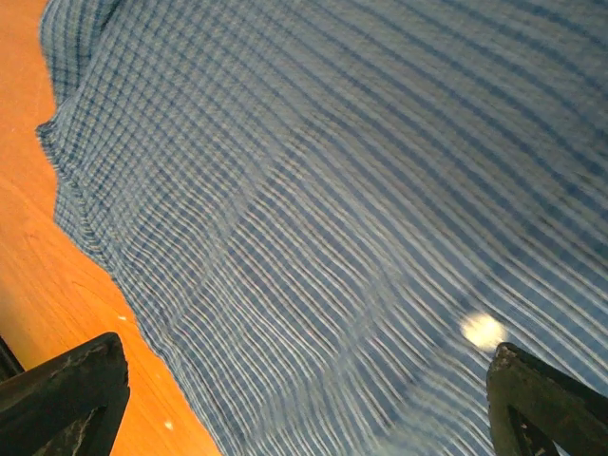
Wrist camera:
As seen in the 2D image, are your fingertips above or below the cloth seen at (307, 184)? Below.
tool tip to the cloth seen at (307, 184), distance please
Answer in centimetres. Roughly 10.7 centimetres.
